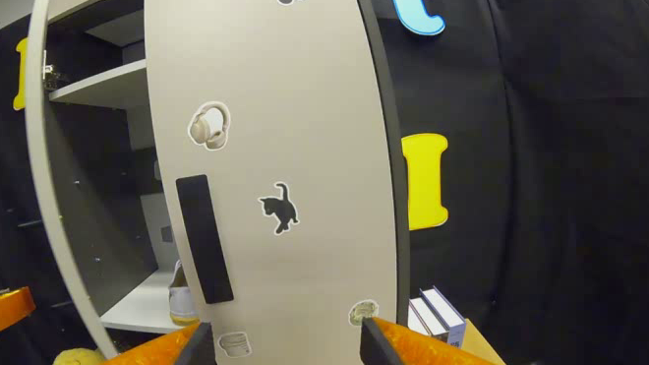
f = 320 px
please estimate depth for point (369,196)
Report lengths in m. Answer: Approximately 0.381 metres
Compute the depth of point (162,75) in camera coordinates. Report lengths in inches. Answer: Approximately 11.8 inches
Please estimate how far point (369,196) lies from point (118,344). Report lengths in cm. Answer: Approximately 52.8 centimetres
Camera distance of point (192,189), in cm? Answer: Approximately 32.2 centimetres
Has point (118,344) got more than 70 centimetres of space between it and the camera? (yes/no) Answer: No
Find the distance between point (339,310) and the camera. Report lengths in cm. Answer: Approximately 39.2 centimetres
